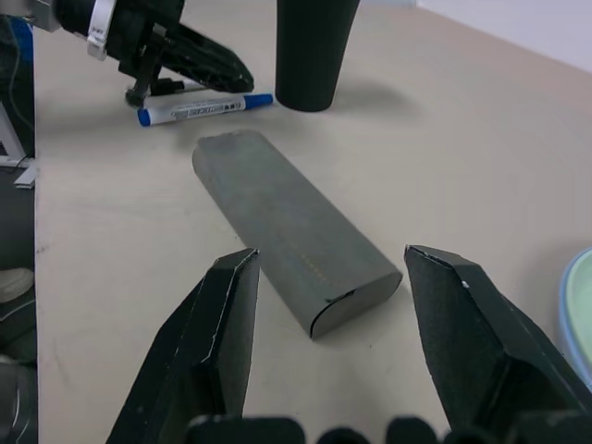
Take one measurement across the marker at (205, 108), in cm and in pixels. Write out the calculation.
True span ~ 12.5 cm
Edge pixels: (139, 118), (272, 100)
Span in pixels = sqrt((272 - 139)**2 + (118 - 100)**2) = 134 px
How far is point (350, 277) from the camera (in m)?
0.171
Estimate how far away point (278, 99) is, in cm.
36.4
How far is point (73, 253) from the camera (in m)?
0.203
